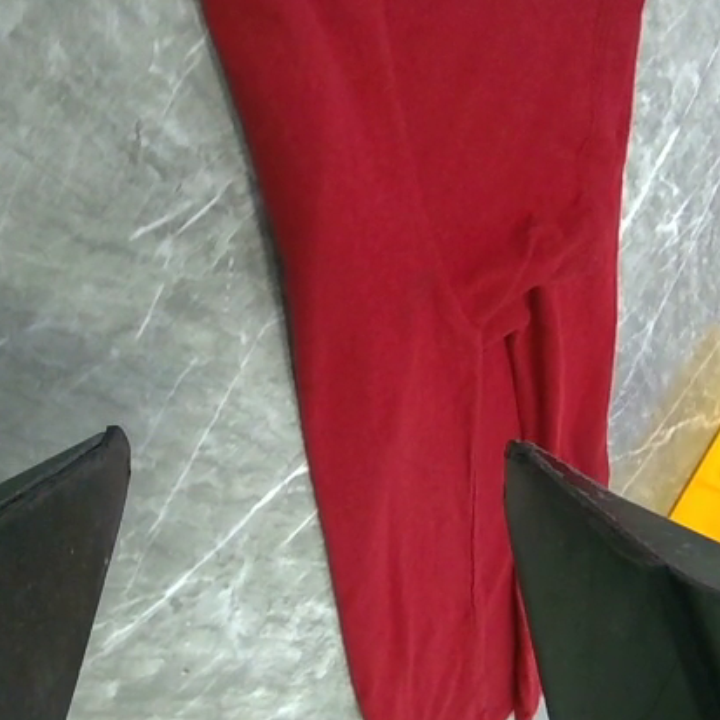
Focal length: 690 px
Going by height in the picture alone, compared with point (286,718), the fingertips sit higher.
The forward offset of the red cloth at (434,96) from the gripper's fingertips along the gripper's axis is 7.1 inches.
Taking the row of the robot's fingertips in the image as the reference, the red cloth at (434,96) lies above it.
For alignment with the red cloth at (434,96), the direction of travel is right.
